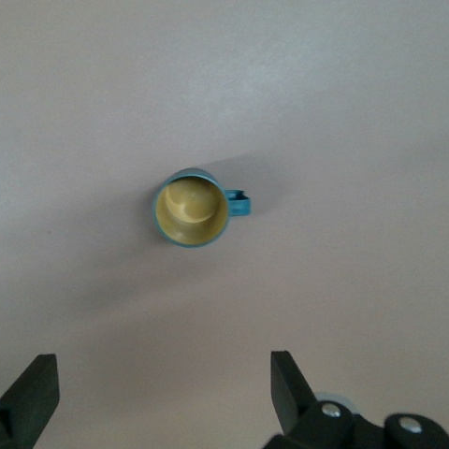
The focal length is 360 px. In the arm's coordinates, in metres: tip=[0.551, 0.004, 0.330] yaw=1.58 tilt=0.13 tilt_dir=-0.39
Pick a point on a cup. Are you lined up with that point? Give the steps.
Cup: at (193, 210)
Spot straight below the gripper: (192, 211)
Error right in the image ≈ 0.002 m
Error up in the image ≈ 0.002 m
Image right, in the arm's axes = (cos(yaw), sin(yaw)) = (cos(1.58), sin(1.58)) = (-0.009, 1.000)
Image up, in the arm's axes = (-sin(yaw), cos(yaw)) = (-1.000, -0.009)
Move = error right · image right + error up · image up = 0.002 · (-0.009, 1.000) + 0.002 · (-1.000, -0.009) = (-0.002, 0.002) m
New position = tip + move = (0.551, 0.004) + (-0.002, 0.002) = (0.549, 0.006) m
Distance to move = √((-0.002)² + 0.002²) = 0.003 m
Lined up (within 0.02 m)? 0.003 < 0.02, so yes
